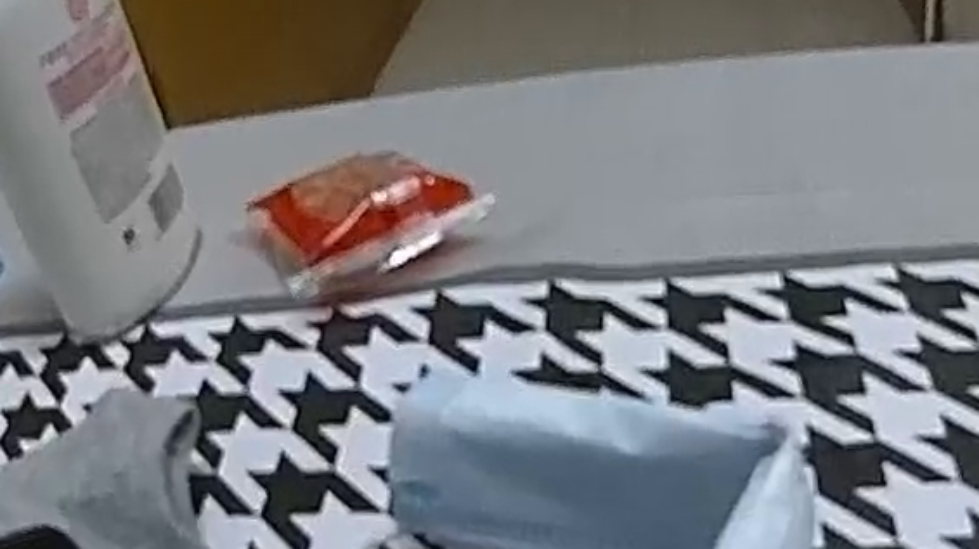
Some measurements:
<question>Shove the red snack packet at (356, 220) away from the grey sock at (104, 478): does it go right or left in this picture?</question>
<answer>right</answer>
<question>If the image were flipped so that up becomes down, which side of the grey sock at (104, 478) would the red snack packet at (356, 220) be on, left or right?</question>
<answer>right</answer>
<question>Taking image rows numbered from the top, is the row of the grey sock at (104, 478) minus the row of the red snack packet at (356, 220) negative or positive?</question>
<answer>positive</answer>
